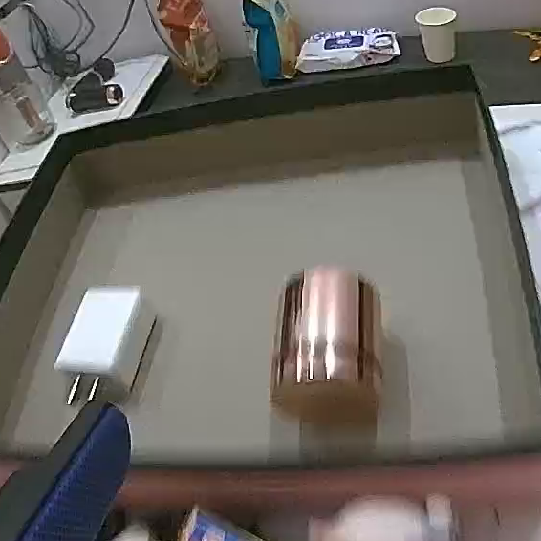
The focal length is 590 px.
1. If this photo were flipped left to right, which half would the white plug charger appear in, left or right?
Right.
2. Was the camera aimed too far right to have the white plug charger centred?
Yes.
